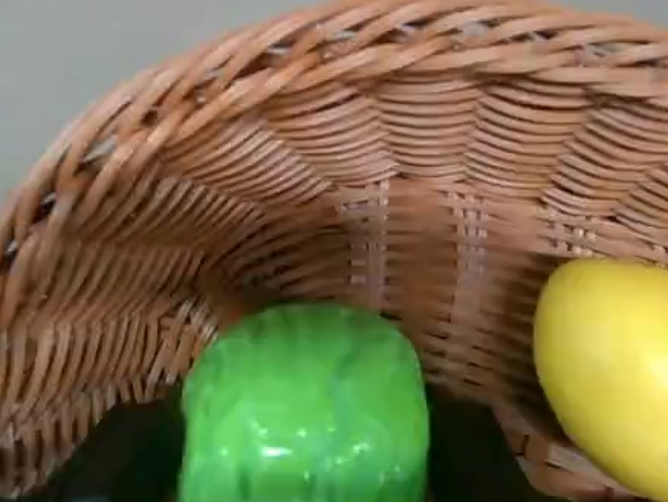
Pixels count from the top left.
Q: Find the basket and give the pixel.
A: (356, 181)
